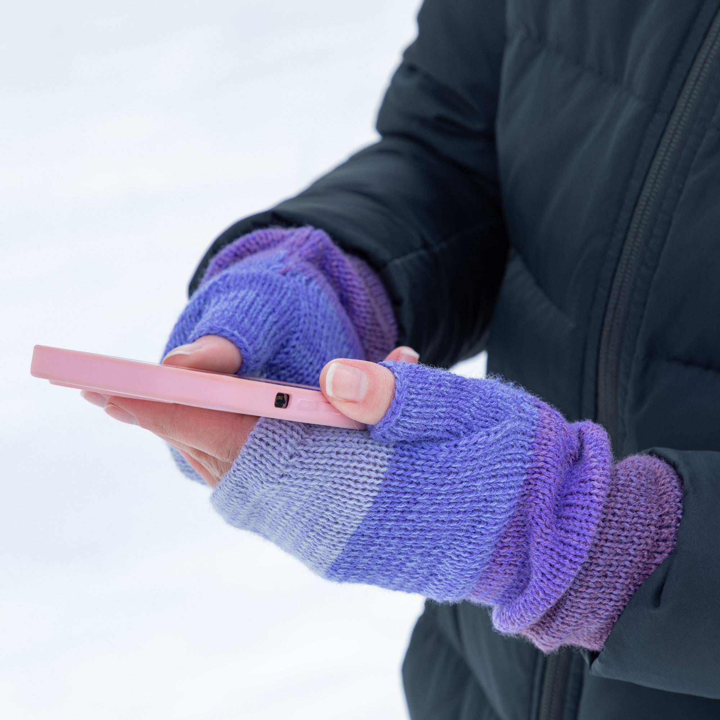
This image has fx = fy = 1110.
Along the viewing direction, how far away is the pink phone case? [centimeters] Leave out the unit. -> 44.7
Could you check which is nearer to the camera, the mauve knit cuff seen at (616, 554) or the spot at (303, 318)? -> mauve knit cuff seen at (616, 554)
Under 60 cm from the camera, the knitted mitten seen at (464, 503)? Write 1 for yes and 0 for no. -> 1
i need the depth for the spot at (469, 453)
[centimeters] Leave out the unit. -> 48.9
Distance of the spot at (420, 441) from the lens? [centimeters] Leave out the unit. -> 49.5
how far is the spot at (303, 318) from the mauve knit cuff seen at (616, 554) in real life
[centimeters] Leave out the unit. -> 20.1
Would the spot at (683, 126) be more than 40 cm from the camera in this shot? Write 1 for yes and 0 for no. -> 1
Next, the distance between the pink phone case seen at (185, 385) and the knitted mitten seen at (464, 503). [centimeters] Leave out the unit. -> 13.4
